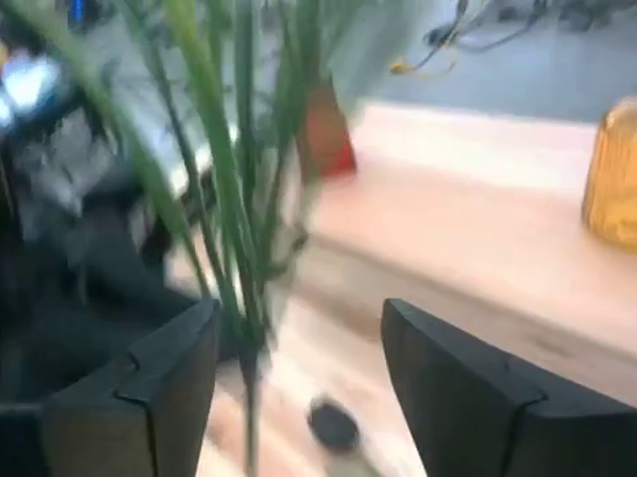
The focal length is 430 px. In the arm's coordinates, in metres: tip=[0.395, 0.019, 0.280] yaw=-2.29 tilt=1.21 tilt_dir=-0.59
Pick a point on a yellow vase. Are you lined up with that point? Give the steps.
Yellow vase: pixel (635, 184)
Where the gripper would land, going straight down: below the picture
Error right in the picture ≈ 0.169 m
Error up in the picture ≈ 0.126 m
Picture right, in the arm's axes = (cos(yaw), sin(yaw)) = (cos(-2.29), sin(-2.29)) = (-0.659, -0.752)
Picture up, in the arm's axes = (-sin(yaw), cos(yaw)) = (0.752, -0.659)
Move = error right × picture right + error up × picture up = 0.169 × (-0.659, -0.752) + 0.126 × (0.752, -0.659) = (-0.017, -0.210) m
New position = tip + move = (0.395, 0.019) + (-0.017, -0.210) = (0.378, -0.191) m
Distance to move = √((-0.017)² + (-0.210)²) = 0.211 m
Lined up (within 0.02 m)? 0.211 ≥ 0.02, so no
